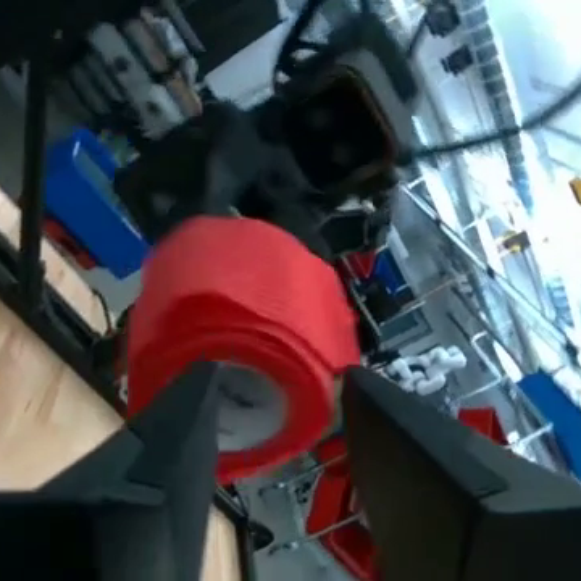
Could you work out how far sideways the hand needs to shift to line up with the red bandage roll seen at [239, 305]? Centering the tool tip on the red bandage roll calls for a sideways translation of 0.4 inches left.
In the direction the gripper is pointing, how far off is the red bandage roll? Projected onto the approach axis, the distance from the fingertips to the red bandage roll comes to 0.7 inches.
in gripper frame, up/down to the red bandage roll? Relative to where the jaws point in the wrist view, the red bandage roll is 0.4 inches up.
